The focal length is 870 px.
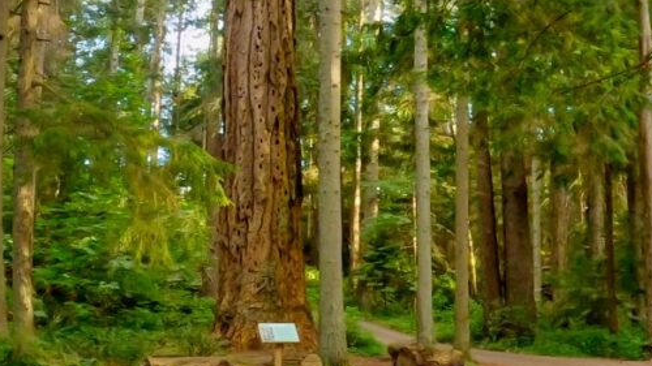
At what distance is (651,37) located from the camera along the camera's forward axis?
17201mm

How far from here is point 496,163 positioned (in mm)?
27421

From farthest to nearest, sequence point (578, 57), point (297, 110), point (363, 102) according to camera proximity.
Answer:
point (363, 102) → point (297, 110) → point (578, 57)

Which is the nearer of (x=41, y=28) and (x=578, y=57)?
(x=578, y=57)

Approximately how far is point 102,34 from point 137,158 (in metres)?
27.4

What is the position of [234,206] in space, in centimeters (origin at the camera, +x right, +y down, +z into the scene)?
(-144, 37, 1378)

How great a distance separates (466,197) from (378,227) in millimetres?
15393

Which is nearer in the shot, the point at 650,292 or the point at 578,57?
the point at 578,57

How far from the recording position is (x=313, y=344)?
13960 mm

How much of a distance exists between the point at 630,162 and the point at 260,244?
1139 centimetres

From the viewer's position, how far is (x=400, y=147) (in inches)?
1305

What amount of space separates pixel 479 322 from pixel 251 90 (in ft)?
44.0

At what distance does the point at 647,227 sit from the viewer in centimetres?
1878

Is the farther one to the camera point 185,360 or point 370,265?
point 370,265

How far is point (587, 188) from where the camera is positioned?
25.5 metres

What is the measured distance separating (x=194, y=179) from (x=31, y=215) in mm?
4435

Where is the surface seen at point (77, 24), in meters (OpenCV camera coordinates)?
(-9.58, -6.14, 33.94)

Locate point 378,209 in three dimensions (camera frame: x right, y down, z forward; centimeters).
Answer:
(229, 112, 3769)

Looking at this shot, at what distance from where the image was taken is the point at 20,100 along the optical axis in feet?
41.5

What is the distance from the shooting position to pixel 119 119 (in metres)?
10.5

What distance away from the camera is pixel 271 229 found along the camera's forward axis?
45.5ft

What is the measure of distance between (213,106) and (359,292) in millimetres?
10171

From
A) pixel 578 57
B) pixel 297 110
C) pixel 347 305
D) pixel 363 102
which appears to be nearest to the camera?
pixel 578 57
